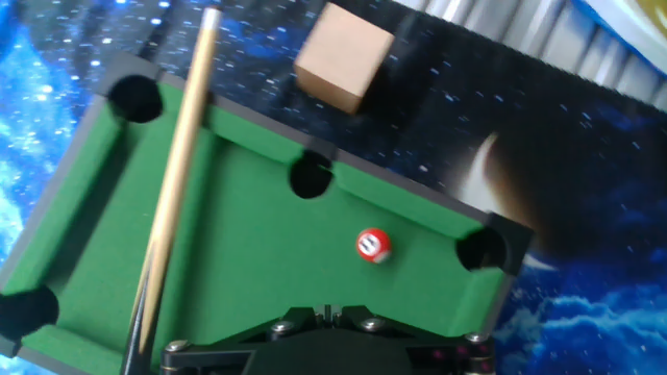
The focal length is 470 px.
- How far is it from pixel x=222, y=189 over to the wooden cue at x=171, y=198? Reply in plain English.
- They're about 4.1 cm apart.
